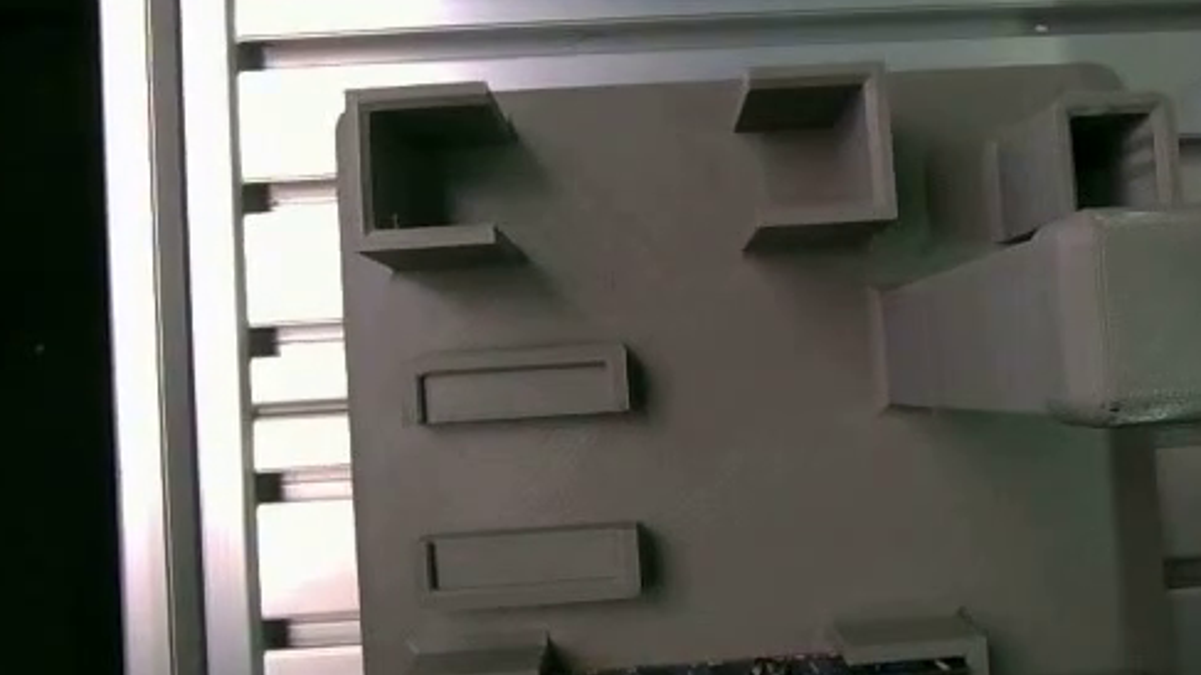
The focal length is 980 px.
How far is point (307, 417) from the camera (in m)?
0.264
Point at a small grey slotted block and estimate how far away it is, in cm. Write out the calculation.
Pixel: (1128, 316)
Edge pixels: (1074, 216), (1088, 425)
Apparent size = sqrt((1088 - 1074)^2 + (425 - 216)^2) = 209 px
Actual size: about 2.8 cm
Depth = focal length * actual size / apparent size = 980 * 2.8 / 209 = 13.1 cm
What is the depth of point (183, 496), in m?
0.263
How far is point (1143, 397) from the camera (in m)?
0.125
